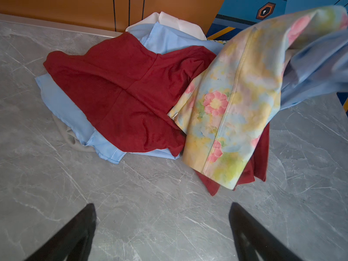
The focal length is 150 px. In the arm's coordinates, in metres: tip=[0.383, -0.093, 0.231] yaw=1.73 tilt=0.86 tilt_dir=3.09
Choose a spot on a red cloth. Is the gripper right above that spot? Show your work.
Red cloth: pixel (129, 90)
Spot straight below the gripper: (137, 196)
Offset right in the image ~ -0.030 m
Offset up in the image ~ 0.172 m
Image right, in the arm's axes = (cos(yaw), sin(yaw)) = (cos(1.73), sin(1.73)) = (-0.159, 0.987)
Image up, in the arm's axes = (-sin(yaw), cos(yaw)) = (-0.987, -0.159)
Move = offset right * image right + offset up * image up = -0.030 * (-0.159, 0.987) + 0.172 * (-0.987, -0.159) = (-0.165, -0.057) m
Target = tip + move = (0.383, -0.093) + (-0.165, -0.057) = (0.218, -0.150) m
Distance to move = sqrt((-0.165)**2 + (-0.057)**2) = 0.175 m
Lined up (within 0.02 m)? 0.175 >= 0.02, so no
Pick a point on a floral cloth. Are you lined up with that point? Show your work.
Floral cloth: pixel (230, 101)
Spot straight below the gripper: (137, 196)
Offset right in the image ~ 0.139 m
Offset up in the image ~ 0.141 m
Image right, in the arm's axes = (cos(yaw), sin(yaw)) = (cos(1.73), sin(1.73)) = (-0.159, 0.987)
Image up, in the arm's axes = (-sin(yaw), cos(yaw)) = (-0.987, -0.159)
Move = offset right * image right + offset up * image up = 0.139 * (-0.159, 0.987) + 0.141 * (-0.987, -0.159) = (-0.161, 0.115) m
Target = tip + move = (0.383, -0.093) + (-0.161, 0.115) = (0.222, 0.022) m
Distance to move = sqrt((-0.161)**2 + 0.115**2) = 0.198 m
Lined up (within 0.02 m)? 0.198 >= 0.02, so no
